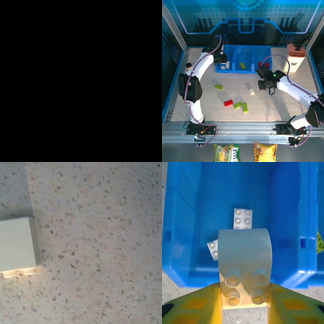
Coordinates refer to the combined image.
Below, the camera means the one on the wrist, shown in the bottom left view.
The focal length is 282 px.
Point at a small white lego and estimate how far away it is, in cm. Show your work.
Position in the image: (13, 247)
Edge pixels: (9, 218), (18, 271)
Size in pixels = sqrt((18 - 9)^2 + (271 - 218)^2) = 54 px
Actual size ≈ 3.9 cm
Depth = focal length * actual size / size in pixels = 282 * 3.9 / 54 = 20.4 cm
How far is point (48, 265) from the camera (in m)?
0.225
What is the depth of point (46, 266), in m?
0.225
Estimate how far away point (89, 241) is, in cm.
22.5
